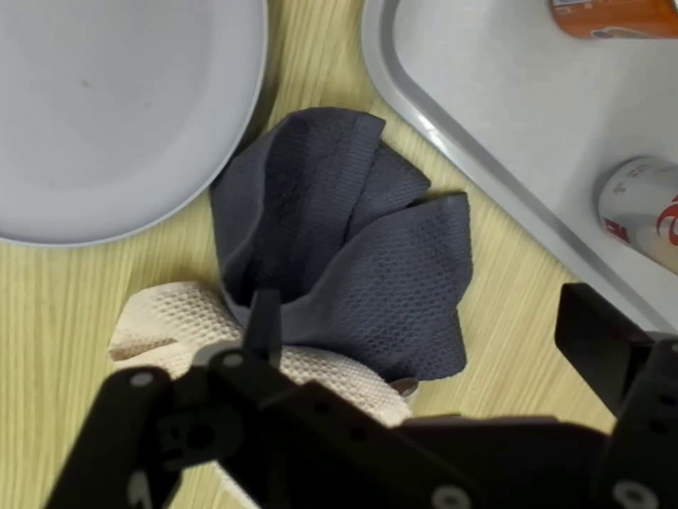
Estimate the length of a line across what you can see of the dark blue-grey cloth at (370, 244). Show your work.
Real span: about 16.1 cm
Opposite edges: (216, 244), (469, 244)
Span in pixels = 469 - 216 = 253 px
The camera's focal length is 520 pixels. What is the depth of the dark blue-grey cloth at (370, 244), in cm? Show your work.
Depth = focal length * real span / span in pixels = 520 * 16.1 / 253 = 33.1 cm
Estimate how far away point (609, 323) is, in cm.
13.3
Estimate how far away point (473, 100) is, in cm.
31.4
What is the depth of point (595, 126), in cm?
32.2
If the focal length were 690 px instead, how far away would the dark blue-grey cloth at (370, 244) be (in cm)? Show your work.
Depth = focal length * real span / span in pixels = 690 * 16.1 / 253 = 43.9 cm
